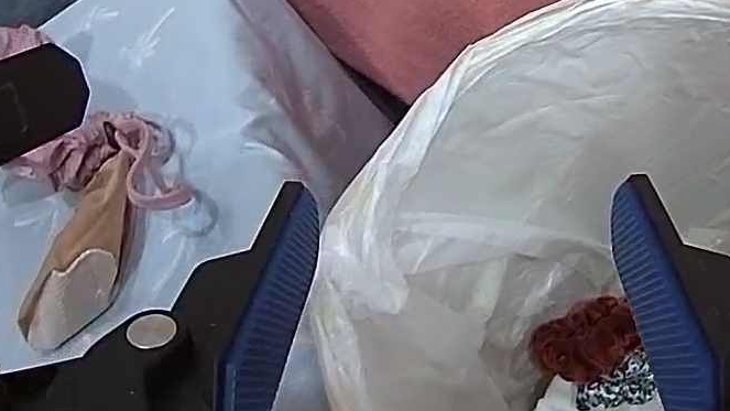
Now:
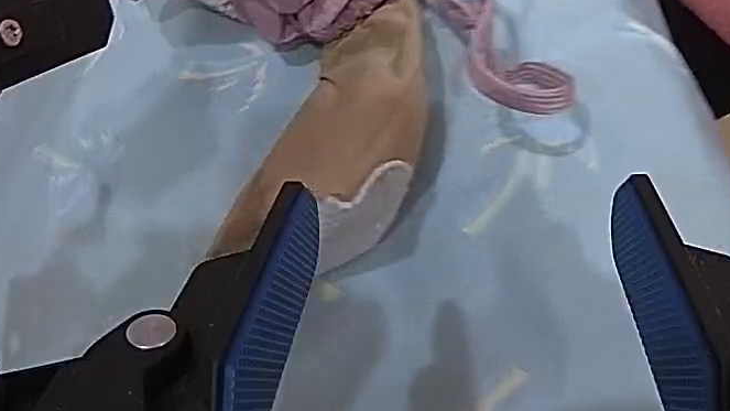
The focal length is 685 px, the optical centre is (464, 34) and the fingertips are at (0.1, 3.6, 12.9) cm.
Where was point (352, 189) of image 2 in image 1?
[69, 268]
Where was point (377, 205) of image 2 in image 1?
[88, 279]
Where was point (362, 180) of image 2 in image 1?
[75, 262]
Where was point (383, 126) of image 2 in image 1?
[88, 231]
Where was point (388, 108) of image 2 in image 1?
[92, 220]
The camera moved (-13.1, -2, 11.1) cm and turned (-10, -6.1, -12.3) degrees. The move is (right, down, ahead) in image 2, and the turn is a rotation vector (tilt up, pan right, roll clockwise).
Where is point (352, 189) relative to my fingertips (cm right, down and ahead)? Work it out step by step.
In image 1: (69, 268)
Lens distortion: too large to triangulate
Depth ≈ 17.4 cm
Right of the camera ≈ -2.9 cm
Down from the camera ≈ 4.1 cm
Offset = (right, down, depth) - fingertips = (-2.9, 4.1, 17.4) - (0.1, 3.6, 12.9) = (-3.0, 0.5, 4.5) cm
Would closing now pinch that exact spot? no
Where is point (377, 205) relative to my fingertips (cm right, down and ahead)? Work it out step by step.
In image 1: (88, 279)
Lens distortion: too large to triangulate
Depth ≈ 19.0 cm
Right of the camera ≈ -2.5 cm
Down from the camera ≈ 4.9 cm
Offset = (right, down, depth) - fingertips = (-2.5, 4.9, 19.0) - (0.1, 3.6, 12.9) = (-2.6, 1.3, 6.1) cm
Would closing now pinch that exact spot? no
